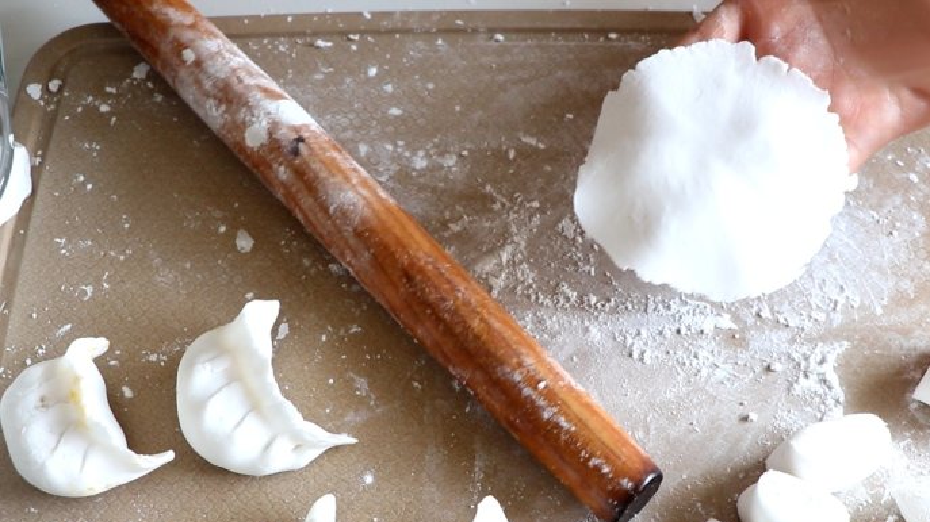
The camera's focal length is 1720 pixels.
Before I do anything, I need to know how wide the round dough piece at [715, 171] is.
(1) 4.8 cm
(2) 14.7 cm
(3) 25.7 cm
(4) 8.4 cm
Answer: (4)
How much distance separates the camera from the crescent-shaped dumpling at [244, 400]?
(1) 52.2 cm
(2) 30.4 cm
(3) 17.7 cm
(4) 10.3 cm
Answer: (1)
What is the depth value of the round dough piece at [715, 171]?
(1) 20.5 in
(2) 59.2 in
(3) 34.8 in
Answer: (1)
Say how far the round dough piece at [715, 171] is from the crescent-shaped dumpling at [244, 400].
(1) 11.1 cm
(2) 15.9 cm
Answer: (2)
